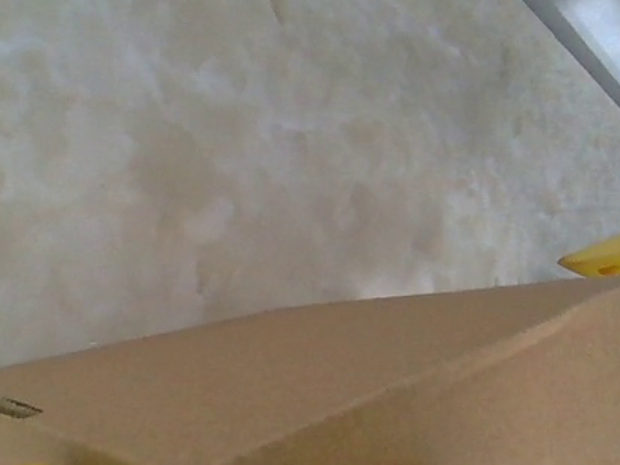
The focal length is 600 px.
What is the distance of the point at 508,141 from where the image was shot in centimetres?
41.9

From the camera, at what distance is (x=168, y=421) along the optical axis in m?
0.092

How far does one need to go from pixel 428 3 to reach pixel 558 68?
0.539 ft

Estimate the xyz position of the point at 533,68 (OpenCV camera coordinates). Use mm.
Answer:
(154, -113, 443)

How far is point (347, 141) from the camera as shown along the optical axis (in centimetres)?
30.5

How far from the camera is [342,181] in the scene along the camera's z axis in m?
0.303

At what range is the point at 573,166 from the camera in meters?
0.490

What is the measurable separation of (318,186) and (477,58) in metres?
0.165

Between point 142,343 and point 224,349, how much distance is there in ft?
0.183

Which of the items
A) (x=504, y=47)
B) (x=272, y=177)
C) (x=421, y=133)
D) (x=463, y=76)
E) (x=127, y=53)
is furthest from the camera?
(x=504, y=47)

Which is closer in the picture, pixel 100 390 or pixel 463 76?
pixel 100 390

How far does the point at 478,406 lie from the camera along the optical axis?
0.354ft

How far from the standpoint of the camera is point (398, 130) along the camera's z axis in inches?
13.18

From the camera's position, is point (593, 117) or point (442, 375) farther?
point (593, 117)

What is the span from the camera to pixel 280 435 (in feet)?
0.255

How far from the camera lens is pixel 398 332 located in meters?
0.144

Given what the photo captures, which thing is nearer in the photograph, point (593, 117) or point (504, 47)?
point (504, 47)

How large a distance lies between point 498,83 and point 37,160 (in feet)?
1.018

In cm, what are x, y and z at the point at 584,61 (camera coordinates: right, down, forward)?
(21.3, -13.3, 50.2)

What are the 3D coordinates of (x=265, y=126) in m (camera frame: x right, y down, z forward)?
(-0.020, -0.047, 0.268)

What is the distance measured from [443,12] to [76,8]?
22.9 centimetres

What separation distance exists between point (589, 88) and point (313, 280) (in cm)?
34.1

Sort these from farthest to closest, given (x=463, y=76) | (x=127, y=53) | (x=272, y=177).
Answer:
(x=463, y=76) > (x=272, y=177) > (x=127, y=53)
